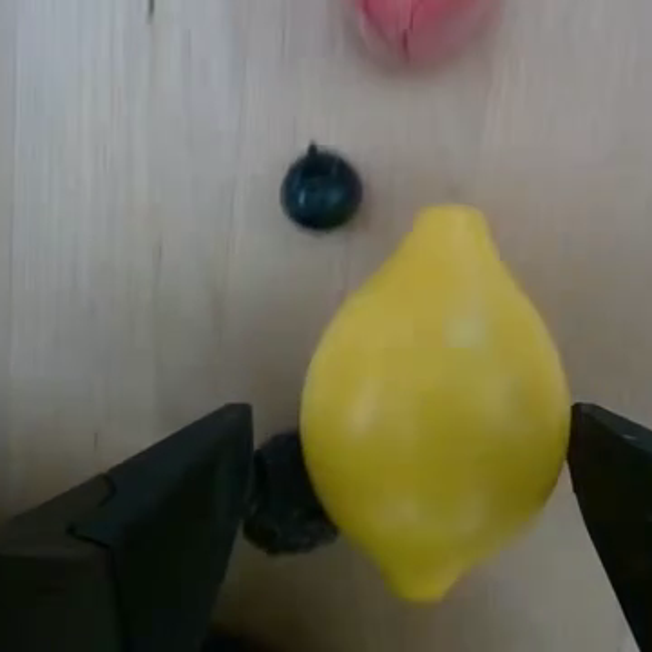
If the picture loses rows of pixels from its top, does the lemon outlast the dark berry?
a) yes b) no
a
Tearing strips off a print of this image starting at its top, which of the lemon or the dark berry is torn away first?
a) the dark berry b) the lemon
a
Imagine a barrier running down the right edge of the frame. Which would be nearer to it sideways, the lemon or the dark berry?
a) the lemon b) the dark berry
a
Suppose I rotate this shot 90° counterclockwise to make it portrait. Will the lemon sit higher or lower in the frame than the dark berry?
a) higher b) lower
a
